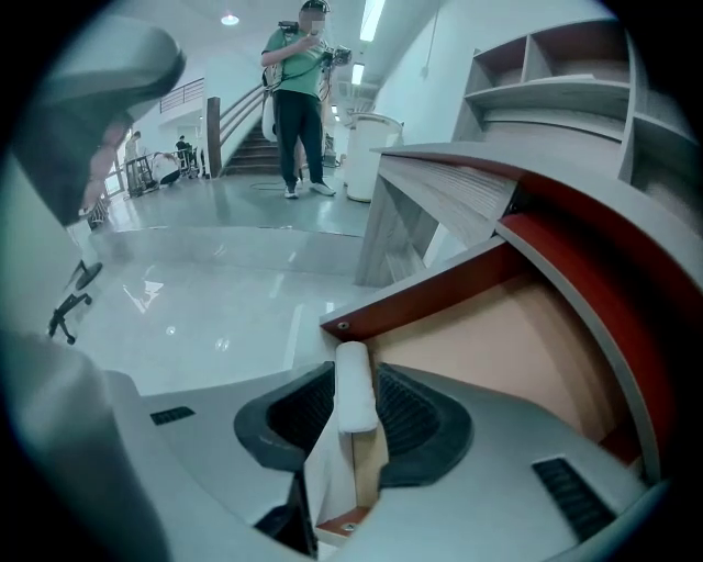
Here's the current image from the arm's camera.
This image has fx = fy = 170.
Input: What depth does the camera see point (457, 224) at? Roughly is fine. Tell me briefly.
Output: About 7 in from the camera.
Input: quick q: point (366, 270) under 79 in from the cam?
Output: yep
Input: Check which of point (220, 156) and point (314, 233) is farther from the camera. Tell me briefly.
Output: Point (220, 156) is more distant.
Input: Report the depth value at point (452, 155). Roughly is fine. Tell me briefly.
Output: Roughly 5 in.
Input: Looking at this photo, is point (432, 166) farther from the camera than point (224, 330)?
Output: nope
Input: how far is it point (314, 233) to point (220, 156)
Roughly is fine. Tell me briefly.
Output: Approximately 105 in.
